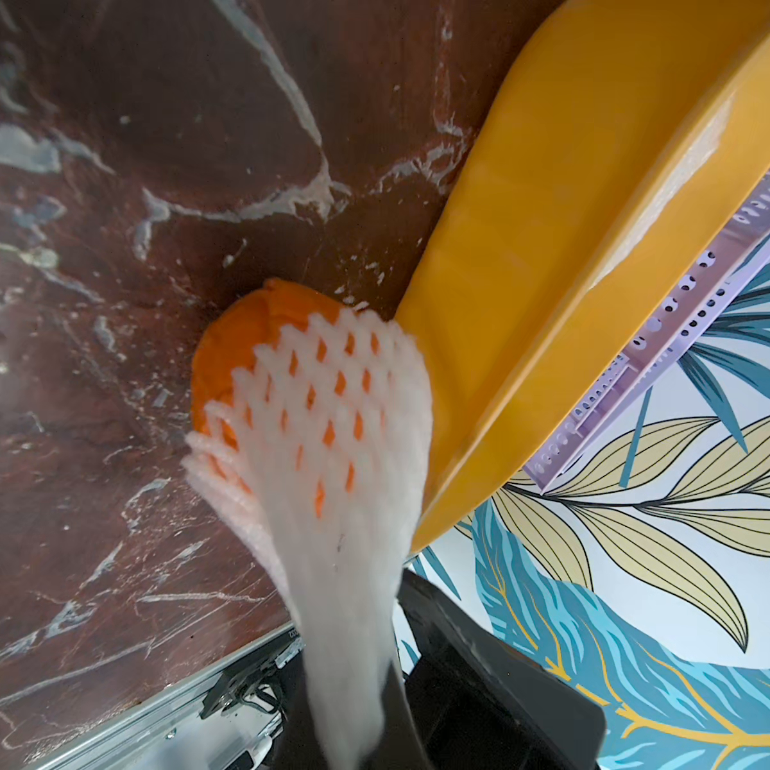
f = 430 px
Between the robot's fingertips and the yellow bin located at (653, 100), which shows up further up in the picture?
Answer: the yellow bin located at (653, 100)
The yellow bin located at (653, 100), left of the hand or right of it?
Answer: right
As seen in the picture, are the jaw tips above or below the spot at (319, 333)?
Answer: below
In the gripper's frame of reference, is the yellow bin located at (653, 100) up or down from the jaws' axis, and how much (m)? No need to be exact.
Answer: up 0.10 m
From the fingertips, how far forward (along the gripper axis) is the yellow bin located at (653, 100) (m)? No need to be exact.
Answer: roughly 0.07 m
